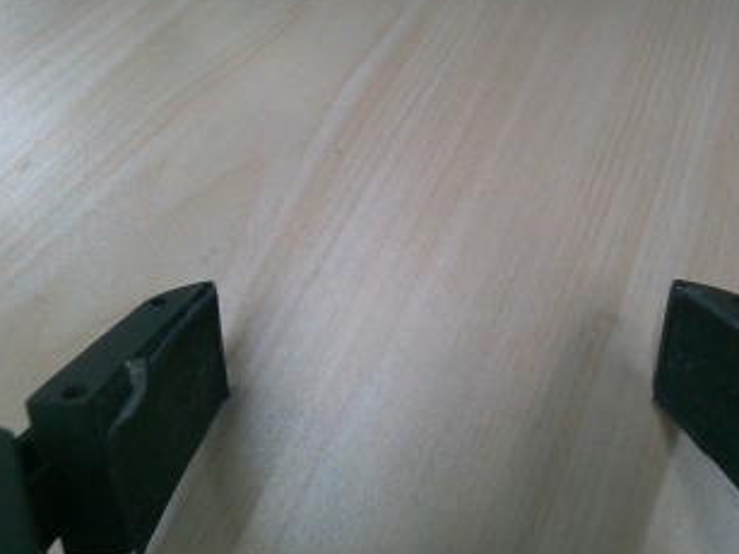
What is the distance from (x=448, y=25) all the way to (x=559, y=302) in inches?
3.60

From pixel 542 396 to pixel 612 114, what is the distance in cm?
8.0

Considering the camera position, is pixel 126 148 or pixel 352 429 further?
pixel 126 148

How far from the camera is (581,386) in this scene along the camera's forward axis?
3.95 inches

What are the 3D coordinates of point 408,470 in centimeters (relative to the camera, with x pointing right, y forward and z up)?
(0.7, 9.4, -3.5)

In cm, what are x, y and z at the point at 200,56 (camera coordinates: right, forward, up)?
(-4.7, 14.7, 6.1)

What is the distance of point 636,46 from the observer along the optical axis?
0.145 m

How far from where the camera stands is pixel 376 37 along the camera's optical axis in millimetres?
150

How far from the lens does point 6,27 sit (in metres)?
0.155

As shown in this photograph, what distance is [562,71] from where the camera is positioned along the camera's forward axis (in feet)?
0.464

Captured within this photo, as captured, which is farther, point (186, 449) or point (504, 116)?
point (504, 116)

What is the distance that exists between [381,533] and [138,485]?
4.3 centimetres

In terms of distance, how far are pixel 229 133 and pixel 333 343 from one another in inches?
2.49

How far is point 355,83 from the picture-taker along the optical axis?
141 mm

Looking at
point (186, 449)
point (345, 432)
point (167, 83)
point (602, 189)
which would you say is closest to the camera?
point (186, 449)

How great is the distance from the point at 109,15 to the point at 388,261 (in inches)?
4.62

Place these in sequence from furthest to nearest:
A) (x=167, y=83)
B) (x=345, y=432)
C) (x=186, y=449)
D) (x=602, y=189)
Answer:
(x=167, y=83), (x=602, y=189), (x=345, y=432), (x=186, y=449)

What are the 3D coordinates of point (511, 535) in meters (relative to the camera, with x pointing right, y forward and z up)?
(0.024, 0.089, -0.045)

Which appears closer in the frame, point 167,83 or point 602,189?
point 602,189

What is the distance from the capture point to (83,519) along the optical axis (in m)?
0.062

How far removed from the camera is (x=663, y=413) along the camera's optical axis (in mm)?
97

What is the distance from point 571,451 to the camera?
9.5 centimetres

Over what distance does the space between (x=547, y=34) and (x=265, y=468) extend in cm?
13.7
